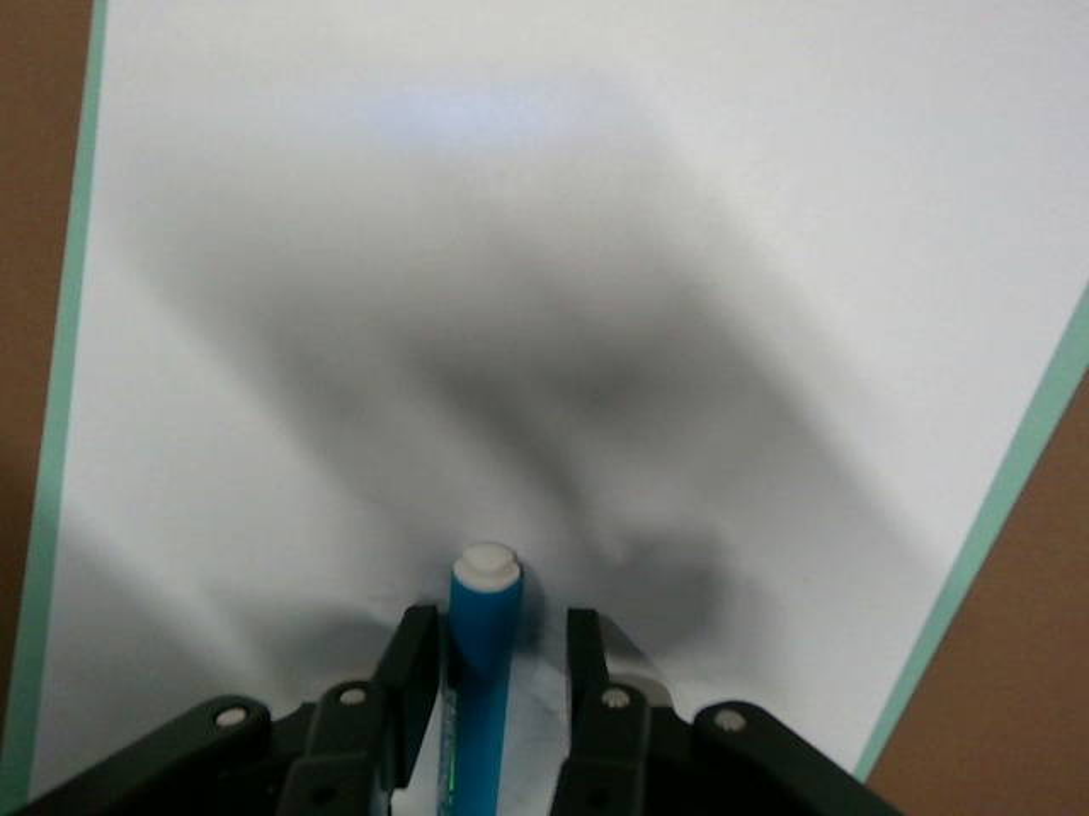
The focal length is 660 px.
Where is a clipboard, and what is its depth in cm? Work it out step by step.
Position in the image: (513, 255)
Edges: (68, 407), (1052, 407)
Apparent span = 1052 - 68 = 984 px
Real span ≈ 22.7 cm
Depth = focal length * real span / apparent span = 660 * 22.7 / 984 = 15.2 cm
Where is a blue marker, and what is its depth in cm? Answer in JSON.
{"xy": [480, 653], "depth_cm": 15.3}
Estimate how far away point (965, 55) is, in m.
0.129
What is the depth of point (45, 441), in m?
0.158
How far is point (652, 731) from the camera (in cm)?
11.3
